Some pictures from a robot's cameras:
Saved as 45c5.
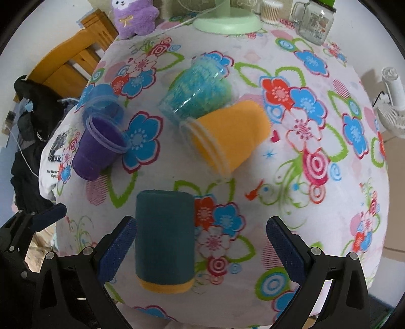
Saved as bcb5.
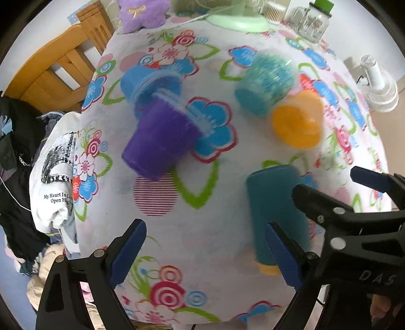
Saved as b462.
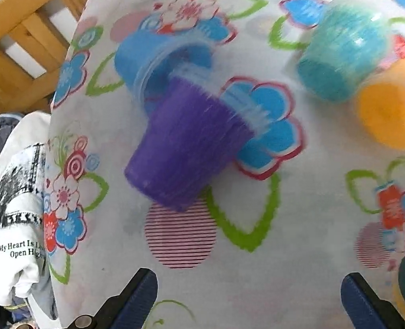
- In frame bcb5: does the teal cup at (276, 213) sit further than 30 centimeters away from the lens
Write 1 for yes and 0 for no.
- 0
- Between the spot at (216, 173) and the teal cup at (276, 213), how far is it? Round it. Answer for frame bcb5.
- Approximately 9 centimeters
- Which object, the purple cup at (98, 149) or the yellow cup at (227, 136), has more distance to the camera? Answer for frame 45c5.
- The purple cup
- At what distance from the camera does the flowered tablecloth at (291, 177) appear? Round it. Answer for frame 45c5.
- Approximately 18 centimeters
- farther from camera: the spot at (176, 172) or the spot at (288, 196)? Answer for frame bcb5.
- The spot at (176, 172)
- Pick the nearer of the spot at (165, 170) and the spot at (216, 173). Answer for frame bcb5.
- The spot at (165, 170)
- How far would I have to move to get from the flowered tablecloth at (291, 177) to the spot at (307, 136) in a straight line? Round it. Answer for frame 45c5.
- Approximately 7 centimeters
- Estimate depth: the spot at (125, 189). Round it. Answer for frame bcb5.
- Approximately 19 centimeters
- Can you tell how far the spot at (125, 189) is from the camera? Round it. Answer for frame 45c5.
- Approximately 21 centimeters
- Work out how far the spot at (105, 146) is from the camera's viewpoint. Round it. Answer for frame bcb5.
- Approximately 20 centimeters
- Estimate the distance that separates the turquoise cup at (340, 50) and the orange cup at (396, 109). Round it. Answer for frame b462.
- Approximately 7 centimeters
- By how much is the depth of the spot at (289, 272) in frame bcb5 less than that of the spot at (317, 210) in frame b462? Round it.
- 11 centimeters
